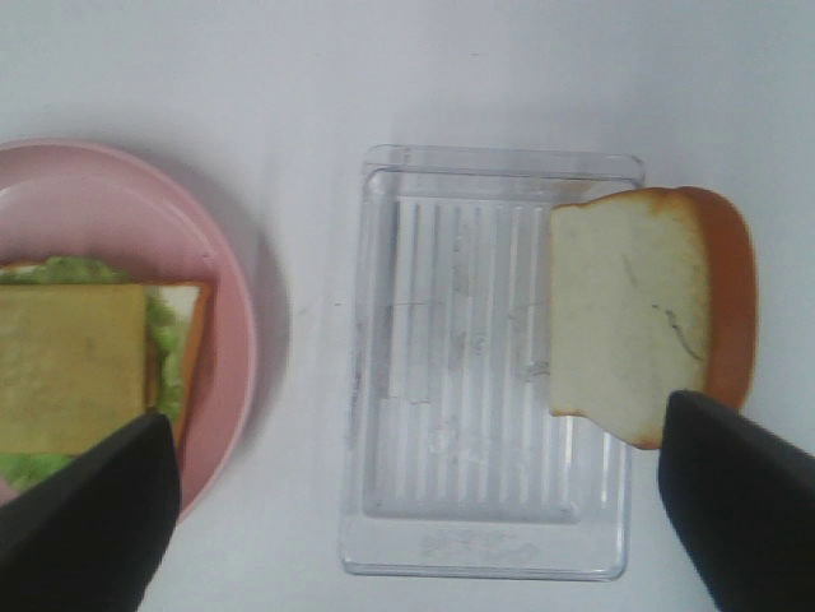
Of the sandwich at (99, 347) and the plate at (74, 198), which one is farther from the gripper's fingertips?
the plate
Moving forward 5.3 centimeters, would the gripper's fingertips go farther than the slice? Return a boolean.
false
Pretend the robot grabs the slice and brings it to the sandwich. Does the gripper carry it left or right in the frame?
left
